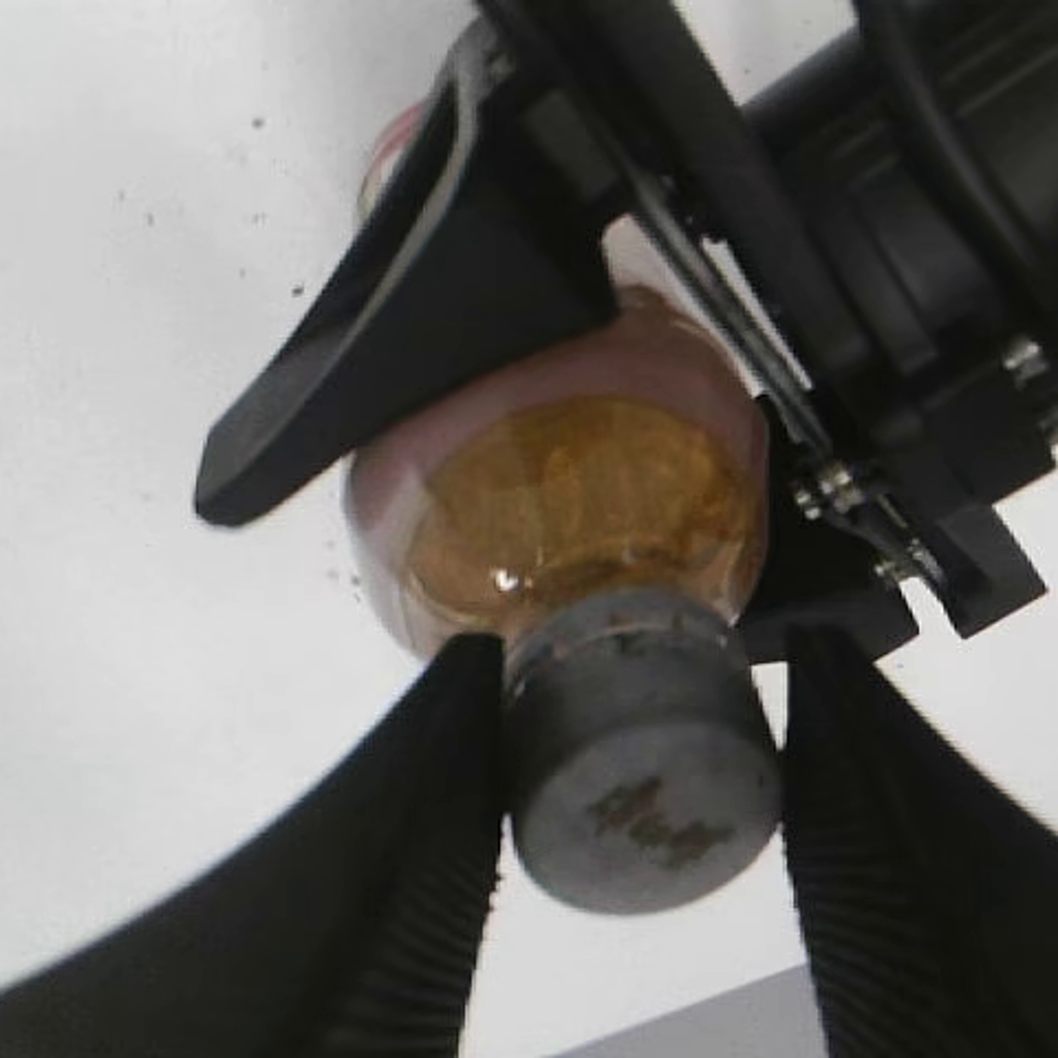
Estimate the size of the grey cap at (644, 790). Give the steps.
True size ≈ 3.4 cm
Edges: (630, 589), (653, 910)
Size in the image = √((653 - 630)² + (910 - 589)²) = 322 px
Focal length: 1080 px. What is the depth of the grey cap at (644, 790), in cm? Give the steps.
Distance from the camera = focal length × true size / size in the image = 1080 × 3.4 / 322 = 11.4 cm
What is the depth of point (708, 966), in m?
0.495
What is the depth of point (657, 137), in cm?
12.8
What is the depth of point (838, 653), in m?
0.110
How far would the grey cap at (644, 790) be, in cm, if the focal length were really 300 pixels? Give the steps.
Distance from the camera = focal length × true size / size in the image = 300 × 3.4 / 322 = 3.2 cm
